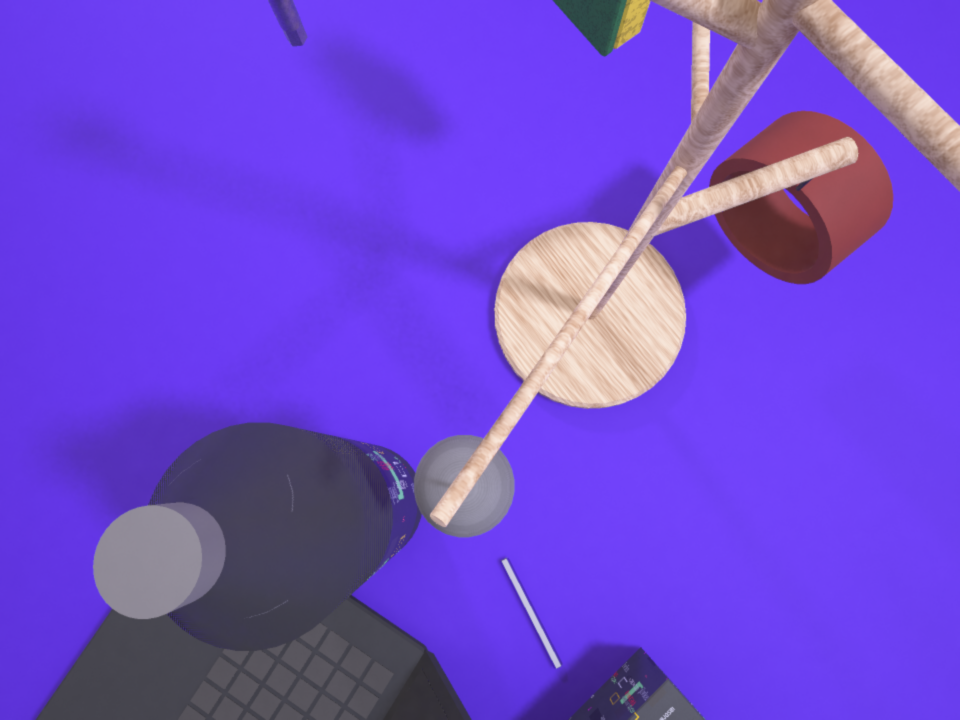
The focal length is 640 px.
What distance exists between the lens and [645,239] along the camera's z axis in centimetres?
31.8

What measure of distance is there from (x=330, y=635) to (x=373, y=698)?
0.052 meters

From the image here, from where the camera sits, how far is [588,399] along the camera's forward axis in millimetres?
478

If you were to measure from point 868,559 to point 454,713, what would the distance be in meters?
0.320

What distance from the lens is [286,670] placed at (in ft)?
1.474

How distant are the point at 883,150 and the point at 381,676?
568 millimetres

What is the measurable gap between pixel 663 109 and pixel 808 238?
0.182 m

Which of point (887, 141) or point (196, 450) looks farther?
point (887, 141)

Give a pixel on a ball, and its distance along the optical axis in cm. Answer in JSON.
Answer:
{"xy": [481, 498], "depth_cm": 23.3}

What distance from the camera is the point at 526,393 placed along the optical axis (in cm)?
18.8

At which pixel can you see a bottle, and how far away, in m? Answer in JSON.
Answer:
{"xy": [258, 534], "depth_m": 0.206}

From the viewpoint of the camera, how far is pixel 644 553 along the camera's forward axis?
0.472 meters

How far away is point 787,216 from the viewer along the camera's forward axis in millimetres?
433

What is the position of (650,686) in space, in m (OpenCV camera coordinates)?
(0.107, 0.205, 0.399)

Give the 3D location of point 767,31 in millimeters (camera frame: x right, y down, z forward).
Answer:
(77, -88, 169)

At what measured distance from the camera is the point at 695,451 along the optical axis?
484mm

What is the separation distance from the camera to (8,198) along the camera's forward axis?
527 mm

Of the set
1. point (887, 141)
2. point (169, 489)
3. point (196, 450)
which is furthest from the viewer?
point (887, 141)

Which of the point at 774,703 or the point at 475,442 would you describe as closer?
the point at 475,442
